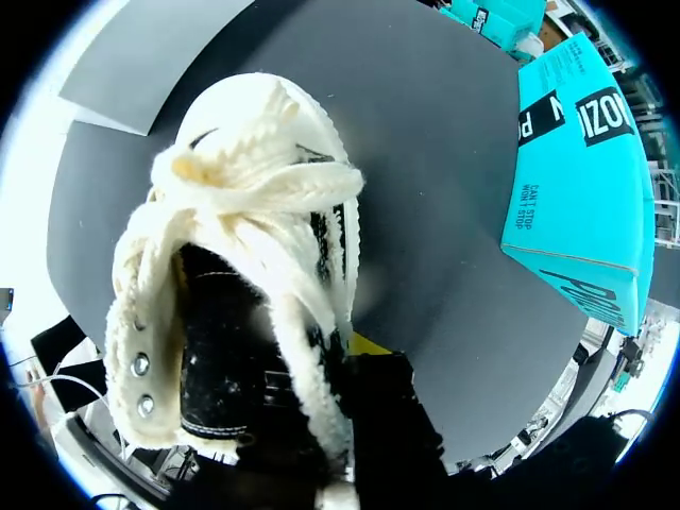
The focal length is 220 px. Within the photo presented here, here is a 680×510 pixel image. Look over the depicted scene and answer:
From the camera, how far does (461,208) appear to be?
181mm

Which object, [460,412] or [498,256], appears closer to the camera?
[498,256]

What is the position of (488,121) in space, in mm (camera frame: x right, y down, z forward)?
(158, -141, 171)

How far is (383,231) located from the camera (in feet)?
0.588

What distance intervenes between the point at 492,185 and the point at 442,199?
0.066 meters

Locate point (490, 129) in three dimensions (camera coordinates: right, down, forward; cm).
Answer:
(15.9, -13.2, 17.2)

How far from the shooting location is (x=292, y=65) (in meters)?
0.154

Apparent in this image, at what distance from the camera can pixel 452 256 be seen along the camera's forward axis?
0.186 meters

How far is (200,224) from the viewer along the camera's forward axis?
61 millimetres

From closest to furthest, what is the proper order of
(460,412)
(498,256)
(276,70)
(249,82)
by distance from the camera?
(249,82)
(276,70)
(498,256)
(460,412)

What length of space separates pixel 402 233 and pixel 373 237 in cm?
2.5

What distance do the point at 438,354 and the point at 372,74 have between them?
0.285 metres

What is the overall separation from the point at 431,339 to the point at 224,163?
0.217 meters

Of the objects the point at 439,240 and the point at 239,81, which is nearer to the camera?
the point at 239,81

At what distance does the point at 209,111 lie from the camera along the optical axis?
8.2 centimetres

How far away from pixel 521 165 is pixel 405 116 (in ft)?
0.456

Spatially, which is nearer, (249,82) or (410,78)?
(249,82)

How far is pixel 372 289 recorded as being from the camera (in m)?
0.185

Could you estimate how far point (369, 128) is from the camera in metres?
0.168

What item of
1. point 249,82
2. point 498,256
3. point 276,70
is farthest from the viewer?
point 498,256

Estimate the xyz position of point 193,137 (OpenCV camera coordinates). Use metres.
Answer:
(-0.072, -0.056, 0.080)

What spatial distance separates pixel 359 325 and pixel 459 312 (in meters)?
0.102

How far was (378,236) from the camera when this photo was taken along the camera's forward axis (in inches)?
7.07
